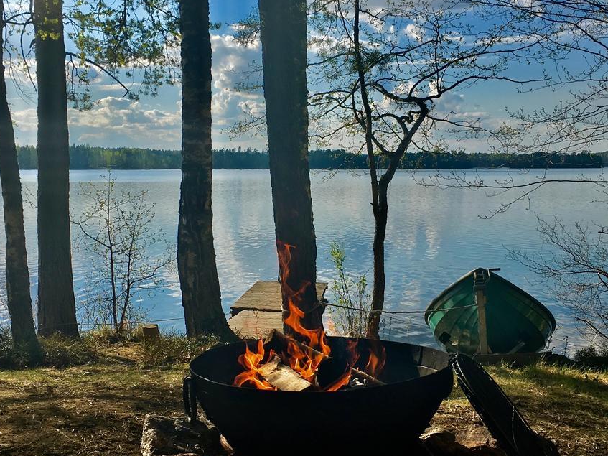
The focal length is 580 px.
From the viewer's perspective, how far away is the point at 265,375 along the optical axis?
314cm

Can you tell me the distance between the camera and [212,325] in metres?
8.40

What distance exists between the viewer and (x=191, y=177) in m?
8.09

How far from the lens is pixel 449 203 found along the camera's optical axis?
48.6 metres

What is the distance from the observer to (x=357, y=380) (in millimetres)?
3230

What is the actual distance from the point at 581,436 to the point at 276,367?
2.26 metres

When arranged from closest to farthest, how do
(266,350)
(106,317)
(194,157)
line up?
1. (266,350)
2. (194,157)
3. (106,317)

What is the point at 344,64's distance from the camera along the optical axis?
9202 millimetres

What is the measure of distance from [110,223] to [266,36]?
277 inches

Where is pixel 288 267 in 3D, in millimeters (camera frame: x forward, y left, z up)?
(6221, 159, -421)

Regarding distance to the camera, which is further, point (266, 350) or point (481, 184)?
point (481, 184)

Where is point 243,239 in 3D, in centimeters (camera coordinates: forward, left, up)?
(2864, 294, -56)

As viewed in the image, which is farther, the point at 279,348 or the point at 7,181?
the point at 7,181

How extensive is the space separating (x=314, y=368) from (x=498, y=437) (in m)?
1.08

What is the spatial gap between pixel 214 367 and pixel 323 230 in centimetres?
2710

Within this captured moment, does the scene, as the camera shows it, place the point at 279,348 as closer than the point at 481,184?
Yes

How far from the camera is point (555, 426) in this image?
13.5 feet

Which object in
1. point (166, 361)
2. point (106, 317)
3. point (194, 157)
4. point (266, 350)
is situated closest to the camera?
point (266, 350)

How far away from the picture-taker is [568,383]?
5.44 meters

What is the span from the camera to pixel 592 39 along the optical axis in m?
7.88

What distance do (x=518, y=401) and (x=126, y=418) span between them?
3.07 metres

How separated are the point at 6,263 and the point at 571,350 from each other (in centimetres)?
1082

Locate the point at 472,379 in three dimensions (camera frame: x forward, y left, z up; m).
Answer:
(2.81, -0.82, -0.74)
